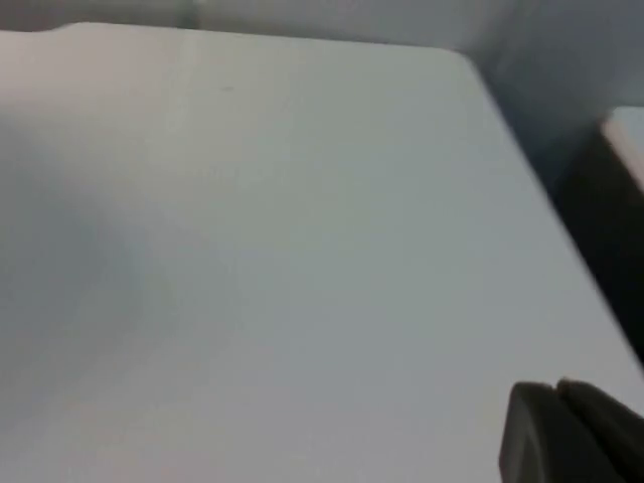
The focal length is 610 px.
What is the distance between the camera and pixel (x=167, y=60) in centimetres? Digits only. 67.7
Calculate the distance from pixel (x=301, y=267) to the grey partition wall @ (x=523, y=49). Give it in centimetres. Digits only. 50.0
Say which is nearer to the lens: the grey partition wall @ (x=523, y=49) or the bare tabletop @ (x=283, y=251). bare tabletop
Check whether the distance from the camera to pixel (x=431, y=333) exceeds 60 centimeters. Nope
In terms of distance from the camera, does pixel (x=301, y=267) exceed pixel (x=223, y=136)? Nope
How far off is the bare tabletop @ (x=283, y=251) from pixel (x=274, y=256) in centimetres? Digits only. 1.0
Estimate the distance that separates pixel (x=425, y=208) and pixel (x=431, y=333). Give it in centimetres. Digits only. 14.9
